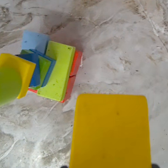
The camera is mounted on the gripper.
### The wood block tower at 34,70 is it farther from camera than the yellow block at 110,126? (Y/N)
Y

### distance camera point 6,72
Answer in mm.
around 197 millimeters

### distance from the wood block tower at 34,70 to point 6,72 (mm)?
around 35 millimeters

### the depth at point 130,80 (mm)?
around 297 millimeters

### Along the viewing direction, how far away is point 30,19 (mm)?
around 315 millimeters

### Let me know whether point 127,102 is farther from the camera than 66 millimeters. (Y/N)
Y

